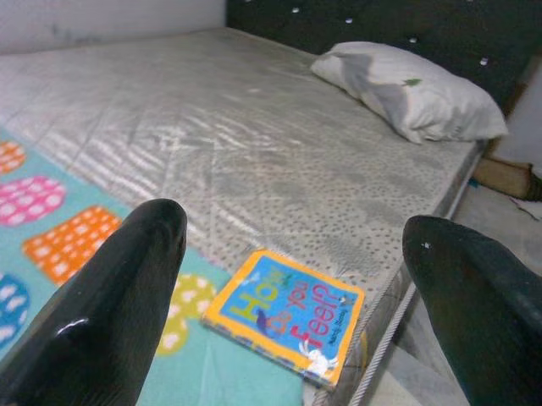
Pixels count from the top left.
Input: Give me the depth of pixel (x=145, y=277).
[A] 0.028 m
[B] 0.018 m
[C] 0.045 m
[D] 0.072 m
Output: D
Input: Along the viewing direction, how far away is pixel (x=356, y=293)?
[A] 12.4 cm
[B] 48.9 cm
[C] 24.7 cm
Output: B
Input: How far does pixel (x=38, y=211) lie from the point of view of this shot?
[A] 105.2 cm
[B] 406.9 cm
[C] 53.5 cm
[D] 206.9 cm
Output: C
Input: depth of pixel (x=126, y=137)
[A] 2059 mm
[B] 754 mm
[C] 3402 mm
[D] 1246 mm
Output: B
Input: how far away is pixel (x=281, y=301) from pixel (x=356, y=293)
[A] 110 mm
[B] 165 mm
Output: A
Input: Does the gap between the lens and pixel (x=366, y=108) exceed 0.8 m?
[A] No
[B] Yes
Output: B
